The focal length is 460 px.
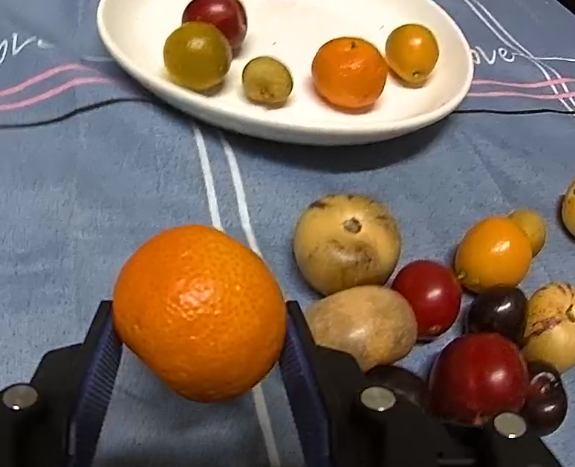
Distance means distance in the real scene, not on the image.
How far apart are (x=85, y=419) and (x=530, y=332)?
0.176 meters

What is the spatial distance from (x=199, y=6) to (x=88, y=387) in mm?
237

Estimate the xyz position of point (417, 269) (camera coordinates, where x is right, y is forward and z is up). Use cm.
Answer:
(5.3, 18.0, -1.5)

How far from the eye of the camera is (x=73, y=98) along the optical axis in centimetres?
22.7

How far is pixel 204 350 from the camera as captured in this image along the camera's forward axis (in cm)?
9.4

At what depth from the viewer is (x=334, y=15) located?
334mm

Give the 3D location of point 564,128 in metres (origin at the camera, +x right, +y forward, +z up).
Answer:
(0.221, 0.303, 0.074)

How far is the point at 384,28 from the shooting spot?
0.332 m

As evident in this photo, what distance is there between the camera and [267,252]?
202mm

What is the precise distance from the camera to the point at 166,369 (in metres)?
0.096

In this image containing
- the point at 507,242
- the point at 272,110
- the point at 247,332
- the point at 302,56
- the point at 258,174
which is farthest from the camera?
the point at 302,56

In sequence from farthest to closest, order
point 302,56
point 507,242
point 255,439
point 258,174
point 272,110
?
point 302,56 → point 272,110 → point 258,174 → point 507,242 → point 255,439

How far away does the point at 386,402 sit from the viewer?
0.269ft

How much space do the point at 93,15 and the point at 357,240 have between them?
0.261m

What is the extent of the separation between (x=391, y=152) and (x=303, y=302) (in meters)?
0.112

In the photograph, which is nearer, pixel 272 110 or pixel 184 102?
pixel 184 102

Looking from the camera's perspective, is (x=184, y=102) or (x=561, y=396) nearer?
(x=561, y=396)

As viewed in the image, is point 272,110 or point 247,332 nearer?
point 247,332

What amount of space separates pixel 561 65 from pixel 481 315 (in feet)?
1.044

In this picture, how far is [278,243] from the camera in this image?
205 mm

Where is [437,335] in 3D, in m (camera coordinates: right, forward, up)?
(0.063, 0.179, -0.042)

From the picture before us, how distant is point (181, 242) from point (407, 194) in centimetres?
16.3

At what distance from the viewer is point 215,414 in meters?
0.155
